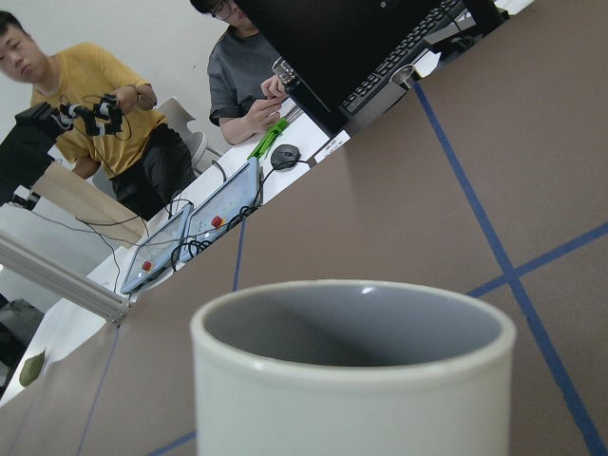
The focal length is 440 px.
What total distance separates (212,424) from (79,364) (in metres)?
1.118

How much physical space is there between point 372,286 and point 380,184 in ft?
1.569

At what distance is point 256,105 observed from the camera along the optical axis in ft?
4.446

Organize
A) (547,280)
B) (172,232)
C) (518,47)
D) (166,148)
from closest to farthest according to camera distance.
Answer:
(547,280)
(518,47)
(172,232)
(166,148)

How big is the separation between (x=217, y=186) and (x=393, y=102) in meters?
0.765

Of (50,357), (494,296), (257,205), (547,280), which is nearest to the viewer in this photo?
(547,280)

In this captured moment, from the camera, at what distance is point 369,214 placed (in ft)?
1.940

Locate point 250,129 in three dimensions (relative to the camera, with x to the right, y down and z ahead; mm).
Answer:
(-176, -311, 1410)

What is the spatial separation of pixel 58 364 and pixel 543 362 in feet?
3.925

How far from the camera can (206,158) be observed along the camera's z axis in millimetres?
2196

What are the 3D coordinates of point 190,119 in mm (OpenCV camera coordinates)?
(-563, -528, 2158)

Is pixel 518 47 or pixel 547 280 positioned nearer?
pixel 547 280

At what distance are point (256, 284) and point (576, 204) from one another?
0.452m

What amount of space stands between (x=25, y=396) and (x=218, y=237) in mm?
709

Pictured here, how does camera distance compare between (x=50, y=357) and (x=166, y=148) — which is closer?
(x=50, y=357)

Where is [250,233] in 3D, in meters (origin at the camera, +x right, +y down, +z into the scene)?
(-0.101, 0.012, 0.808)

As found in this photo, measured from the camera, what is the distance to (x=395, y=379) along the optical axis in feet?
0.270

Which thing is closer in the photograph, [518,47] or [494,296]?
[494,296]

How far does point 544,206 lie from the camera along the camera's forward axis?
410mm

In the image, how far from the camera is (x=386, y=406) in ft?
0.270

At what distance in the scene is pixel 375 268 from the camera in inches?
20.50

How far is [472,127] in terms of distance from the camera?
0.545 metres

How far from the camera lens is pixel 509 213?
1.421 feet
